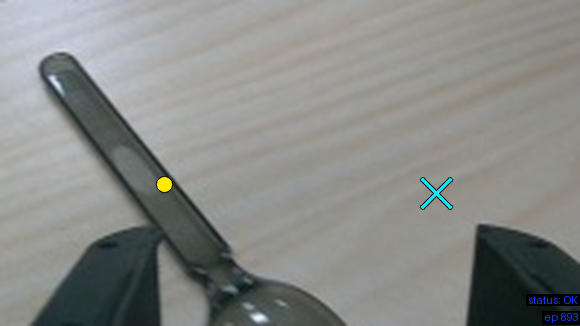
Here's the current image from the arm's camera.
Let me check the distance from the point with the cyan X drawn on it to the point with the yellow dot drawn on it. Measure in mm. Roughly 69 mm in a straight line.
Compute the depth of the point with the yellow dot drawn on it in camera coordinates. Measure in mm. About 156 mm from the camera.
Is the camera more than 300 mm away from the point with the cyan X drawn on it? No.
